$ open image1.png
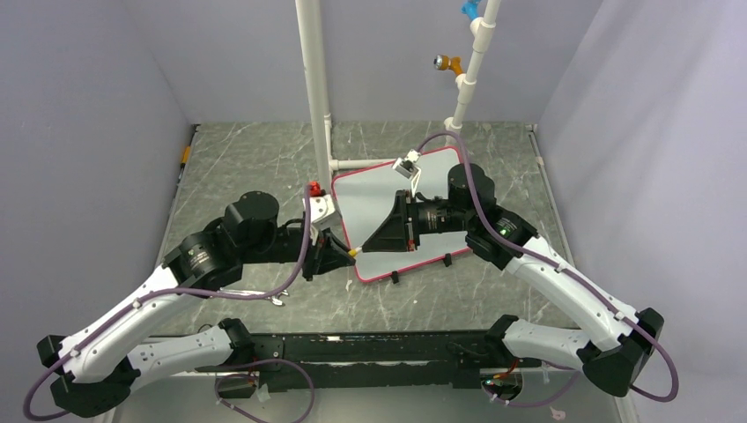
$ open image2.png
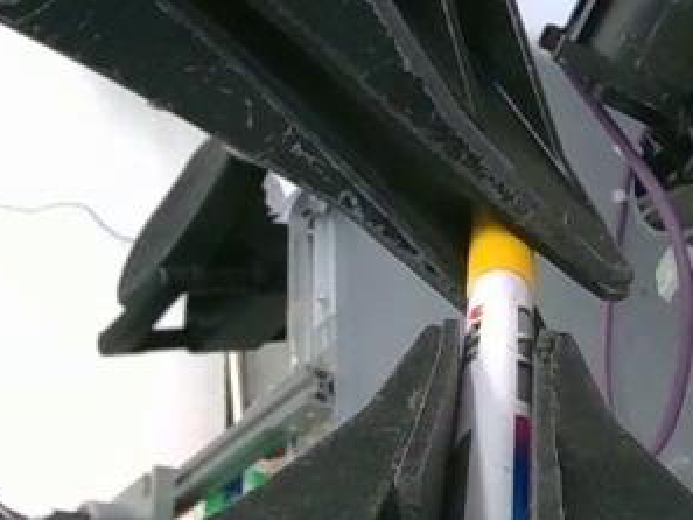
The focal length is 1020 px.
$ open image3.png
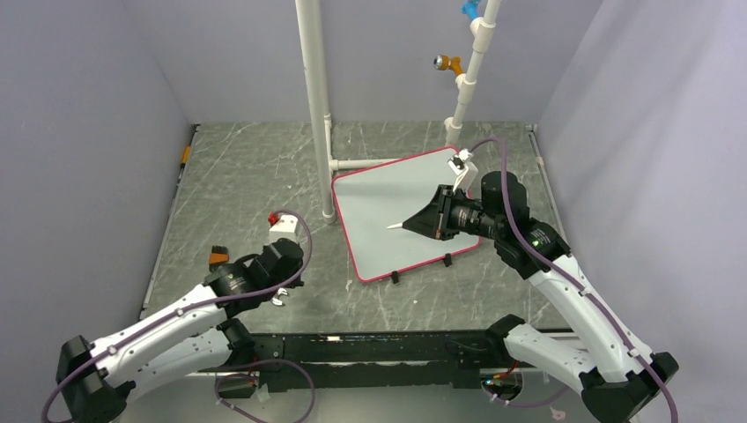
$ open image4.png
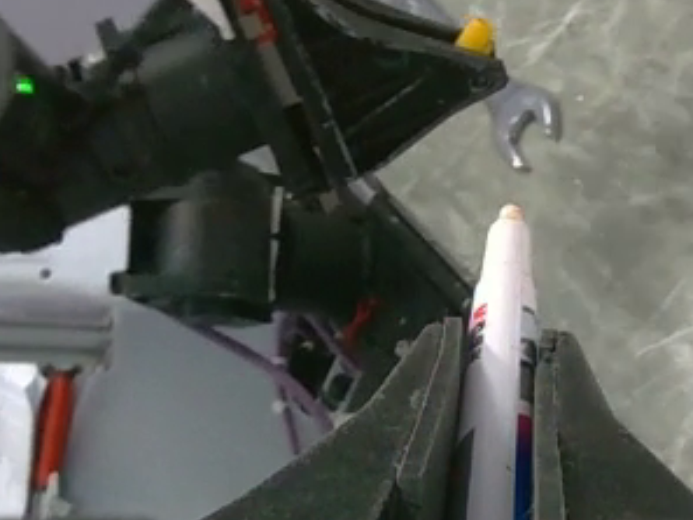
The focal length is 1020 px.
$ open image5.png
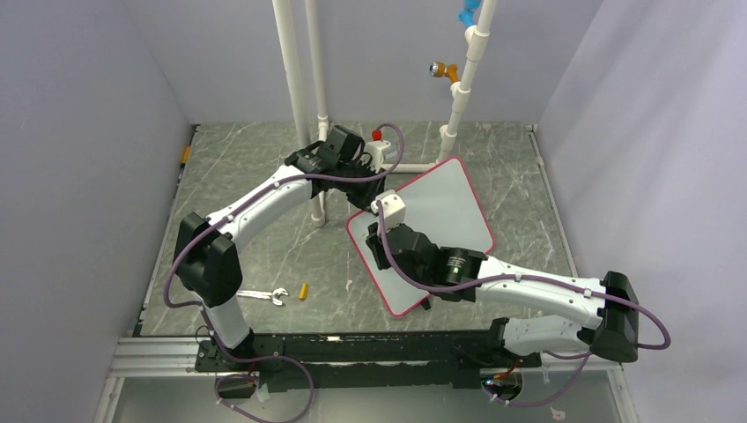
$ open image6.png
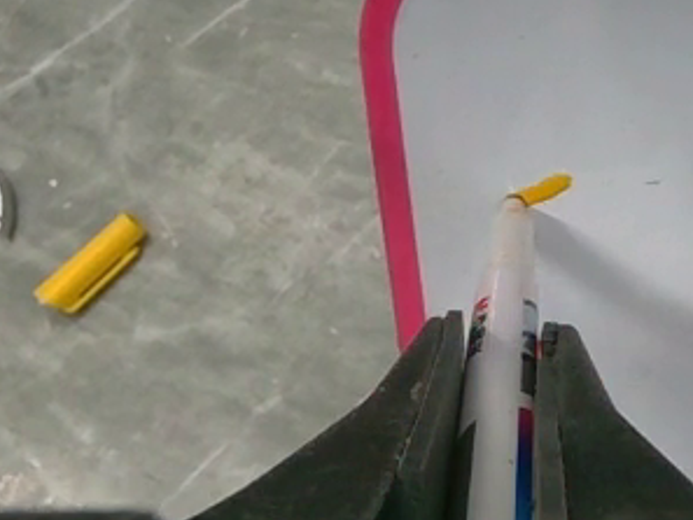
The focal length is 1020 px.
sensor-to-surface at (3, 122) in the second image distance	295.4 cm
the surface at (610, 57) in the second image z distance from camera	45.9 cm
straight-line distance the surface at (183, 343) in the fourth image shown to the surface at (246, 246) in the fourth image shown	29.4 cm
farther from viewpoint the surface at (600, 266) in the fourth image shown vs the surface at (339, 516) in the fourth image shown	the surface at (600, 266) in the fourth image shown
